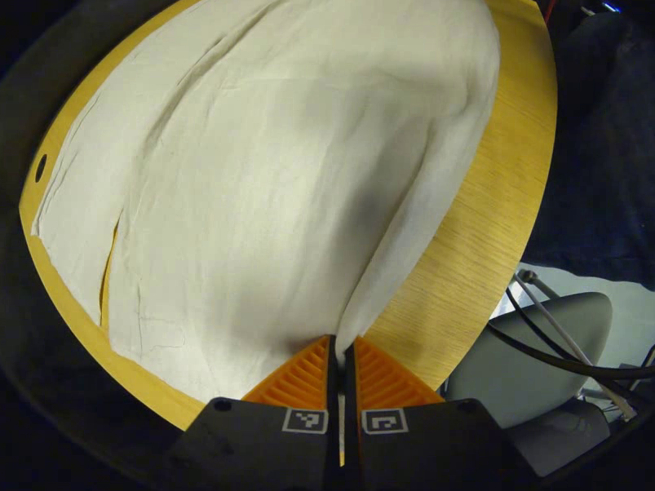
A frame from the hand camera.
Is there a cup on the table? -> No, there isn't.
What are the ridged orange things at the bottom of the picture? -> They are the fingers of a gripper.
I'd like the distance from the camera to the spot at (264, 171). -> 13.9 cm
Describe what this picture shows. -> A gripper with orange fingers pinches the edge of a pale cloth spread on a yellowish wooden table, with a grey chair off to the right.
